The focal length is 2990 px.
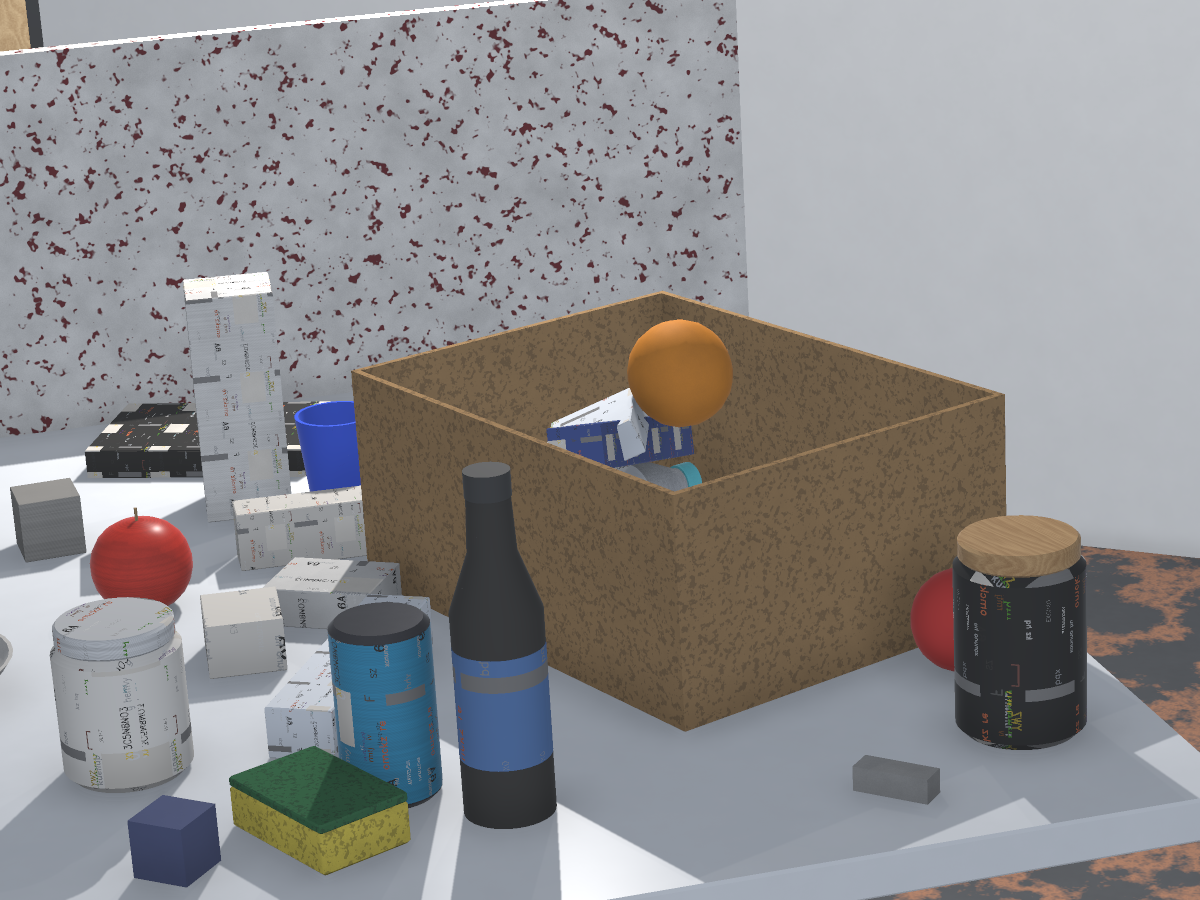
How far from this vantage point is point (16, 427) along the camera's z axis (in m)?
2.726

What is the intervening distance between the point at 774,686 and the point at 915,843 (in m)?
0.244

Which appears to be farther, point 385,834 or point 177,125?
point 177,125

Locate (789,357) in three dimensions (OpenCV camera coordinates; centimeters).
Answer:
(14.7, -7.2, 231.6)

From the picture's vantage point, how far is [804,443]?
91.60 inches

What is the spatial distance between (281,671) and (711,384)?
1.271 feet

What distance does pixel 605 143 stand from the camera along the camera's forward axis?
2788mm

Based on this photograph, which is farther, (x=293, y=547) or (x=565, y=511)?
(x=293, y=547)

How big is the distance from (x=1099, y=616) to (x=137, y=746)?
277.6 centimetres

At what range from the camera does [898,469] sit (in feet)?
6.844

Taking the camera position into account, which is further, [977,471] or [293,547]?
[293,547]

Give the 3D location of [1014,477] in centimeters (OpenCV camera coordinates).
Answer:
(67.0, 4.4, 483.0)

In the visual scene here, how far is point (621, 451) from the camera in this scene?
2.236 meters

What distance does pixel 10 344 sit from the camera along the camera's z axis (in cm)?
270.2

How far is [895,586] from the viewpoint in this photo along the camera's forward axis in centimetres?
211.0

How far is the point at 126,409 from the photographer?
106.35 inches

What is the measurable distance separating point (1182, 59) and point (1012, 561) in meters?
2.727
